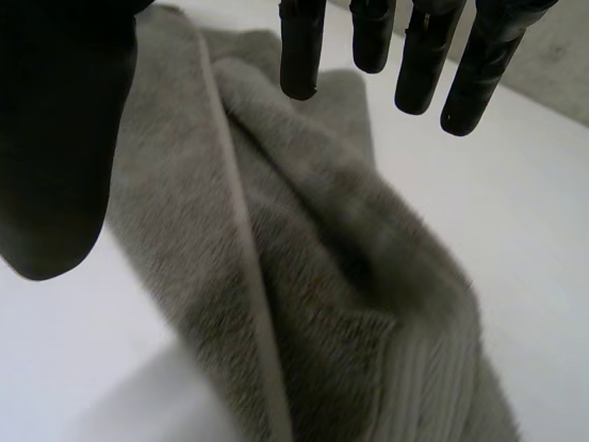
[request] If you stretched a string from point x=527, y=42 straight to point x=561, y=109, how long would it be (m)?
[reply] Approx. 0.12 m
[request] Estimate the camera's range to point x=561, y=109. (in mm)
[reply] Approx. 652 mm
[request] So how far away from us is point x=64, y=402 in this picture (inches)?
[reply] Approx. 9 in
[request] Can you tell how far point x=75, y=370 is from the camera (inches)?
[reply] Approx. 9 in
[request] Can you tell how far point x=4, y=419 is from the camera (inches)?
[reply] Approx. 8 in
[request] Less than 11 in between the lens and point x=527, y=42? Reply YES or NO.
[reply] NO
